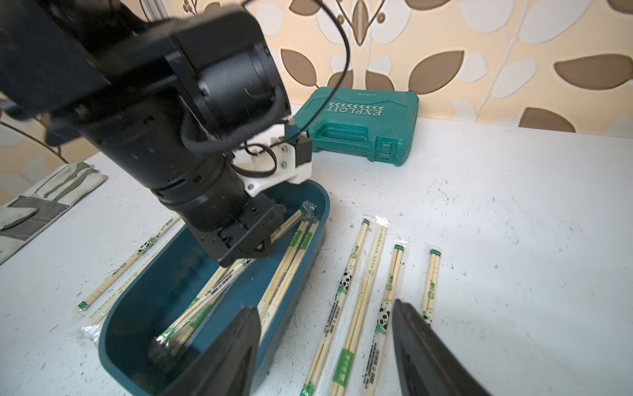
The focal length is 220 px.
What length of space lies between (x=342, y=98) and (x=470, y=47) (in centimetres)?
26.1

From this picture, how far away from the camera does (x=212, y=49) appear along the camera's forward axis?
0.123m

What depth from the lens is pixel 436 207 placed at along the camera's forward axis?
0.341 meters

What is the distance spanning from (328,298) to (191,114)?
22.7 centimetres

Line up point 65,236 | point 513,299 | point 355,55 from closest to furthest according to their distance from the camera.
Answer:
point 513,299 → point 65,236 → point 355,55

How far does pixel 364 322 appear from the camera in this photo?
24.5 cm

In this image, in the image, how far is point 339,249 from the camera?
0.310 metres

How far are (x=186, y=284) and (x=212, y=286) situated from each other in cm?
3.6

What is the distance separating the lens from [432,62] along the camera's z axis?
1.544 feet

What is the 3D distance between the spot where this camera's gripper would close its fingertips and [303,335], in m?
0.177

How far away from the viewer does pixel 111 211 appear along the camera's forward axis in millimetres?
414

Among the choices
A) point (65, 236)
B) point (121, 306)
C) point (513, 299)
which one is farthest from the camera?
point (65, 236)

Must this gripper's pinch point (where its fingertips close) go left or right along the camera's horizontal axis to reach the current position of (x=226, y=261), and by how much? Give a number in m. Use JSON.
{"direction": "left", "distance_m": 0.081}

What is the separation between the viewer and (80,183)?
477mm

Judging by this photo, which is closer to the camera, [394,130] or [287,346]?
[287,346]

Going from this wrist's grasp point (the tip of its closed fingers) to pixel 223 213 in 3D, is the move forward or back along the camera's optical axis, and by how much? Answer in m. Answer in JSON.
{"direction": "forward", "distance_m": 0.094}

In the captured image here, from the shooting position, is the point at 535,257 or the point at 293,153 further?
the point at 535,257

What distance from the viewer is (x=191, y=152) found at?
0.482 ft

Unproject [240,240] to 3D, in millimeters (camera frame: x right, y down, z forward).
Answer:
(-70, 37, 191)

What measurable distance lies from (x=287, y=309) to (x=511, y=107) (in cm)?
55.9

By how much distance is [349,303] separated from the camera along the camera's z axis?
25.9cm

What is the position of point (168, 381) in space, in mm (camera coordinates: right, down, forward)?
(-156, 178, 226)

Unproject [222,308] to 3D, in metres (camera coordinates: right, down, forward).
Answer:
(-0.121, 0.130, 0.271)

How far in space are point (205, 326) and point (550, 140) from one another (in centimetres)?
63.4

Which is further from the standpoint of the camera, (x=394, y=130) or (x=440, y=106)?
(x=440, y=106)

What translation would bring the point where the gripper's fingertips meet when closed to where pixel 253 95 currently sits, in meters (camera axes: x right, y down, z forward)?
(-0.042, -0.107, 0.042)

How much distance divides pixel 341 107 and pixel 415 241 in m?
0.304
